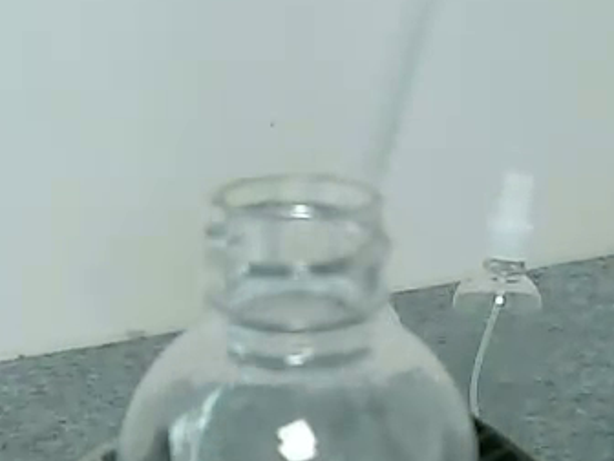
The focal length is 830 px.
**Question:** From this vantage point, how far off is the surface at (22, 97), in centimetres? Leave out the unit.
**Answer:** 41.7

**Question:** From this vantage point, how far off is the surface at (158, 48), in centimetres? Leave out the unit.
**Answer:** 44.0

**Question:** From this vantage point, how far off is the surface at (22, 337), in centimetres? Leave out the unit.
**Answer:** 47.4

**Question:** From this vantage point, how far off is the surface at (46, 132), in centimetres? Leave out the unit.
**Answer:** 43.0

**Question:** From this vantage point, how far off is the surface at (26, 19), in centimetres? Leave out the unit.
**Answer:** 40.1

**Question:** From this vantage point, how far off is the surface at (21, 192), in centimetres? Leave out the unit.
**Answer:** 43.9

